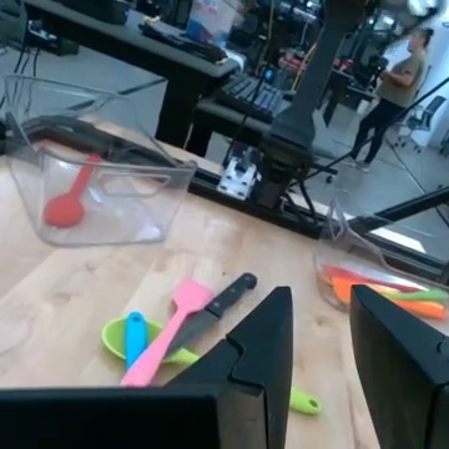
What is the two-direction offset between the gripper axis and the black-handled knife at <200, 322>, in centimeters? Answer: 8.8 cm left, 16.2 cm down.
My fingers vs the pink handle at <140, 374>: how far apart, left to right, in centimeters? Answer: 11.5 cm left.
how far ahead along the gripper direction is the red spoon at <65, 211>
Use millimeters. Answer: 296 mm.
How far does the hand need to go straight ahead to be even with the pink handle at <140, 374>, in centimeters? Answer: 14.9 cm.
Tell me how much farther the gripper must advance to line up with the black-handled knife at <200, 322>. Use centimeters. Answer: 23.7 cm.
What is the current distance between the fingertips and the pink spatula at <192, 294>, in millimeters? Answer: 343 mm.
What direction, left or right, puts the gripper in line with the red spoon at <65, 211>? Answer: Left.
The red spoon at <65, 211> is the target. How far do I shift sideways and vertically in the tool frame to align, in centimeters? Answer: 23.1 cm left, 6.9 cm down.
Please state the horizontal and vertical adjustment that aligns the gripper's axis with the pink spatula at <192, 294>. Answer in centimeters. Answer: 10.5 cm left, 15.9 cm down.
